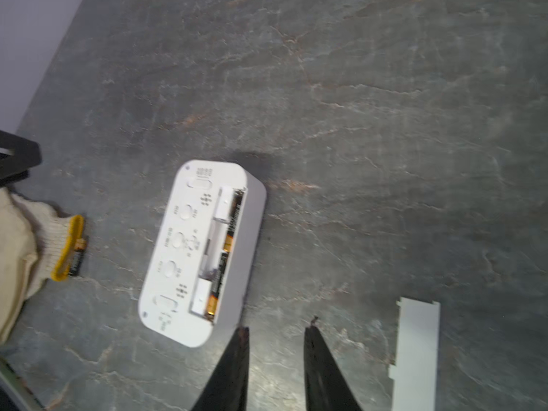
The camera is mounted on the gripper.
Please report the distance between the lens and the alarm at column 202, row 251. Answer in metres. The camera is 0.197 metres from the alarm at column 202, row 251.
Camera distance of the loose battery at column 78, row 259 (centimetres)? That's 30.9 centimetres.
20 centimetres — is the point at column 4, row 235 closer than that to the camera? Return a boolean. False
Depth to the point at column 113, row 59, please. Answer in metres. I'd estimate 0.407 metres.
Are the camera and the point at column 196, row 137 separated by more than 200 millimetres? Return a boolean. True
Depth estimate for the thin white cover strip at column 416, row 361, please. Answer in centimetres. I'd estimate 16.9 centimetres.
